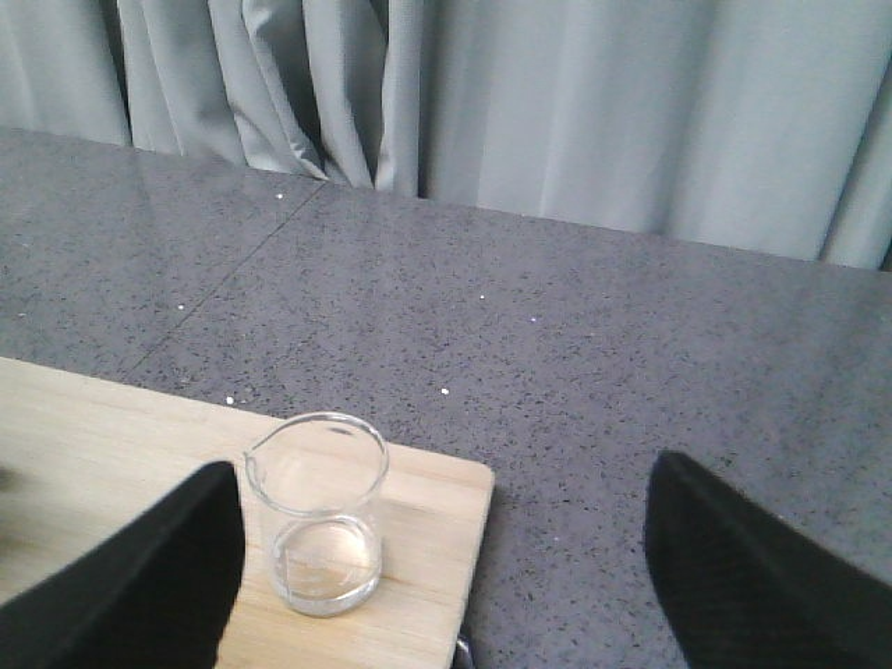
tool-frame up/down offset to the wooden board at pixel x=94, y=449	9.6 centimeters down
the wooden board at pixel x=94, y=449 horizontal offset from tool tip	16.2 centimeters left
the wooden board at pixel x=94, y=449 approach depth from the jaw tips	17.9 centimeters
